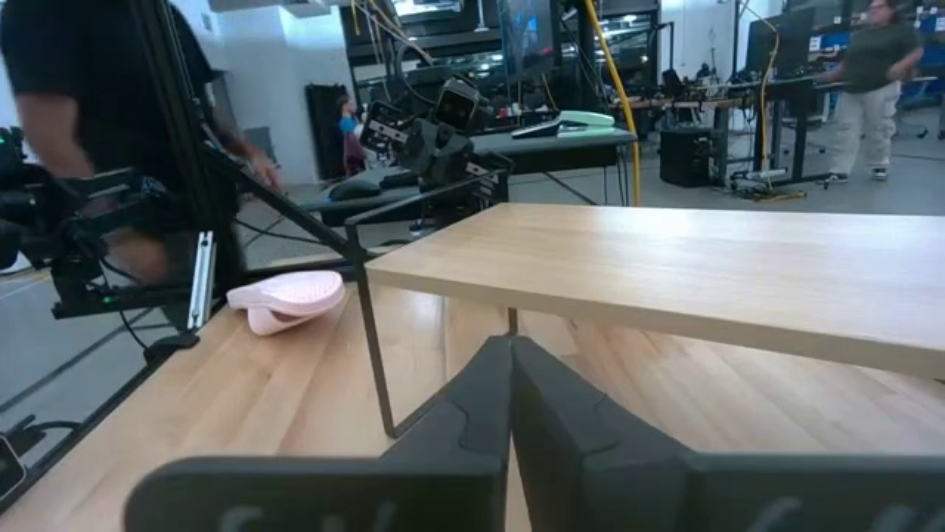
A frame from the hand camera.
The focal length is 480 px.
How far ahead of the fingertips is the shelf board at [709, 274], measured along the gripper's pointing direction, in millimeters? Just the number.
143
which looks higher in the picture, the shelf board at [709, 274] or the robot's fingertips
the shelf board at [709, 274]
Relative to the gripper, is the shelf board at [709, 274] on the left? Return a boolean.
false
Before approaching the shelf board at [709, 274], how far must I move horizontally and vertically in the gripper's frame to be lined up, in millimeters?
118 to the right, then 37 down
